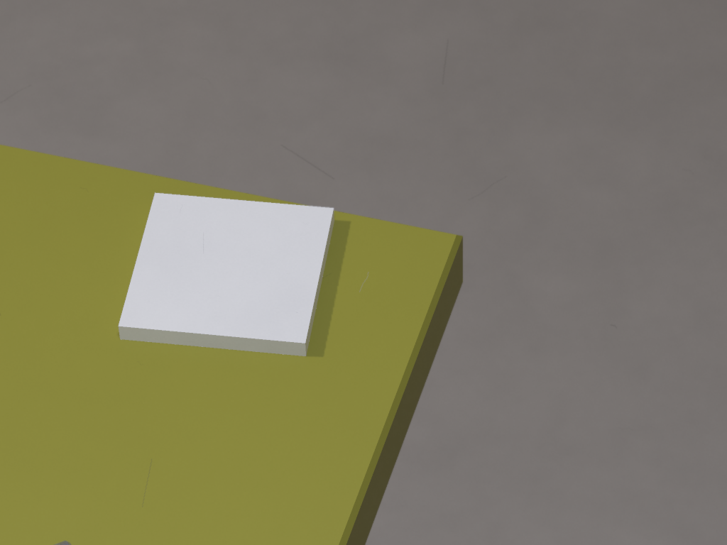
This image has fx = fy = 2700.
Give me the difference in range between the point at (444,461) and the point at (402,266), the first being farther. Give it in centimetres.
75.3 centimetres
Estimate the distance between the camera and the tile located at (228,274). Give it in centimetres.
100.1 centimetres
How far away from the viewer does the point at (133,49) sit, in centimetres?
204.7 centimetres
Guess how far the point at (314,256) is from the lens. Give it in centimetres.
100.7 centimetres
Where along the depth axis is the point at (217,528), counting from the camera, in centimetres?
92.9 centimetres
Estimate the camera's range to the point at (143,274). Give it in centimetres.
100.3 centimetres
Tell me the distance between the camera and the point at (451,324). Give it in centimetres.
184.7 centimetres
